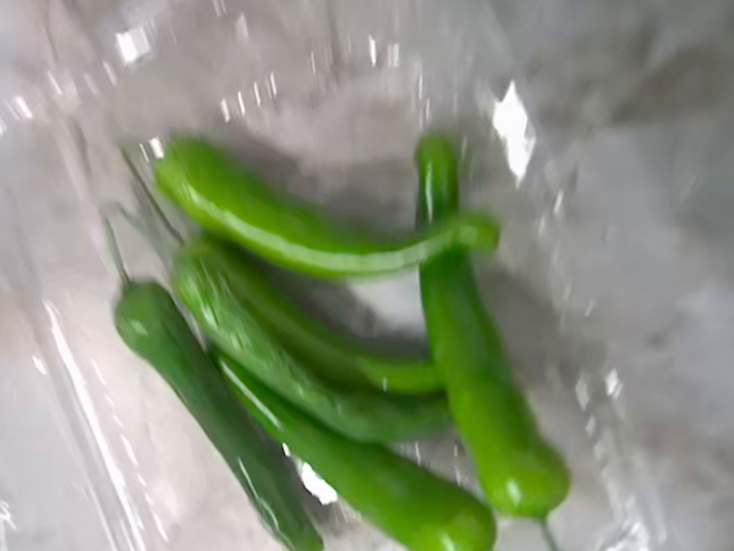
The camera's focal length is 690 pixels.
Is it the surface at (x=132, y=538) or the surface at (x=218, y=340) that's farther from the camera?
surface at (x=132, y=538)
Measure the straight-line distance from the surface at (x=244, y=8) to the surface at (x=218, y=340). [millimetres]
100
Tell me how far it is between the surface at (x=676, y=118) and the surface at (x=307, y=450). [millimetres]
138
